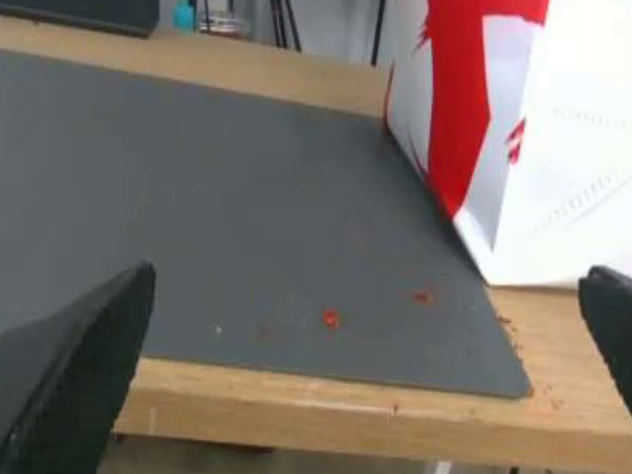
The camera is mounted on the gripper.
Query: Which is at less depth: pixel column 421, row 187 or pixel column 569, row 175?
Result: pixel column 569, row 175
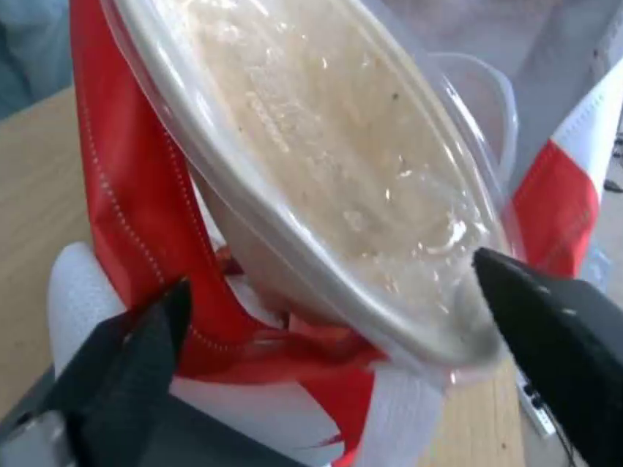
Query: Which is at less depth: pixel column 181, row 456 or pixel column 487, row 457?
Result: pixel column 181, row 456
